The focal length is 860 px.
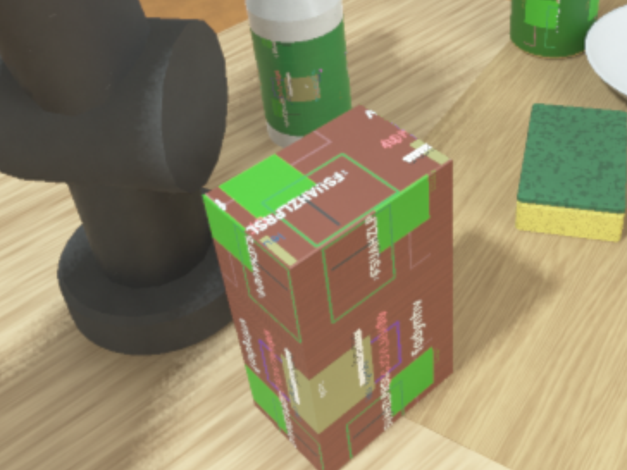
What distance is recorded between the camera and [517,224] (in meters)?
0.57

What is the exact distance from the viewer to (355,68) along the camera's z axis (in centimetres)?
73.9

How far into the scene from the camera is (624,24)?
0.71 m

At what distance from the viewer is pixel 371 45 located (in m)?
0.76

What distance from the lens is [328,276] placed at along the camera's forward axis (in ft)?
1.22

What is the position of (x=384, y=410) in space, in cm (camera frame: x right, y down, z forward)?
(3.9, 9.3, 46.9)

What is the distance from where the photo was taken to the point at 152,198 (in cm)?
48.7

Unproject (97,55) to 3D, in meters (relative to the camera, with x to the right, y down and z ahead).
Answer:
(-0.102, -0.085, 0.406)

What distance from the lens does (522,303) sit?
0.53 m

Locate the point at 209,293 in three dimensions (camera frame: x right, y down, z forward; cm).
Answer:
(-6.1, 3.4, 52.2)

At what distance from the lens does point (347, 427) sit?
17.76 inches

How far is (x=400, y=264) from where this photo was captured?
15.99 inches
